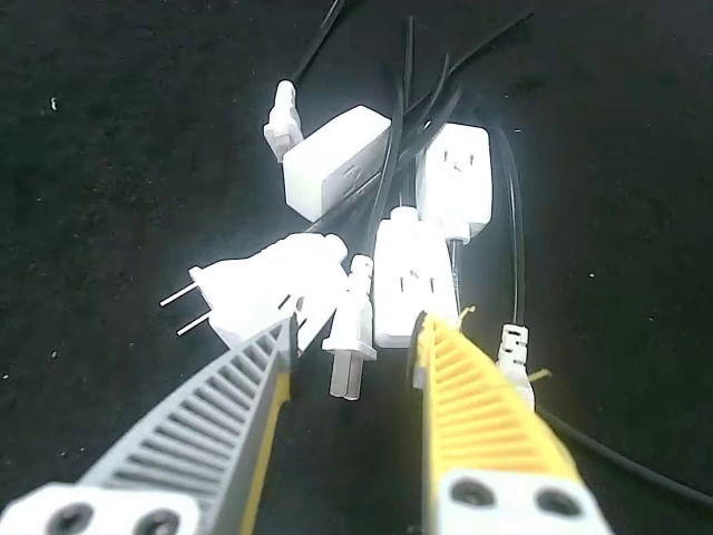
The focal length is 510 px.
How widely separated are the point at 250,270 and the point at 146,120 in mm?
101

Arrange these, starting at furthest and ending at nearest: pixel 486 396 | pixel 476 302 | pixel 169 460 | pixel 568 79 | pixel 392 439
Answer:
1. pixel 568 79
2. pixel 476 302
3. pixel 392 439
4. pixel 486 396
5. pixel 169 460

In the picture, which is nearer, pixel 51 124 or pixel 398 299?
pixel 398 299

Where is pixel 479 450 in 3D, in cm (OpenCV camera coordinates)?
(2.5, 3.5, 9.4)

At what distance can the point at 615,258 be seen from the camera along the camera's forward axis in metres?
0.242

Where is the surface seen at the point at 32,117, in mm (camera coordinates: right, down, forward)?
(-143, -65, 233)

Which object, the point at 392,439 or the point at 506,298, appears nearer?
the point at 392,439

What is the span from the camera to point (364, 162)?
0.214 metres

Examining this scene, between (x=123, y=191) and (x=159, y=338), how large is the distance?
0.071m

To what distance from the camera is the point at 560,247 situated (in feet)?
0.789

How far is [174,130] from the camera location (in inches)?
9.47

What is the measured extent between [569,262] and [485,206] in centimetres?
5.4

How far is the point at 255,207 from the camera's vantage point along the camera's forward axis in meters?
0.227

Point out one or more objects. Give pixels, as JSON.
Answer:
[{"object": "black cords", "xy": [409, 67]}]

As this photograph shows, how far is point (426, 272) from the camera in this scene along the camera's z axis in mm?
198

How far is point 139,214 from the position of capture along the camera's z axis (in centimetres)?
21.7

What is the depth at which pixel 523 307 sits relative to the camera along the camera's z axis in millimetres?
222

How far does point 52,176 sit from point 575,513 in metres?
0.228
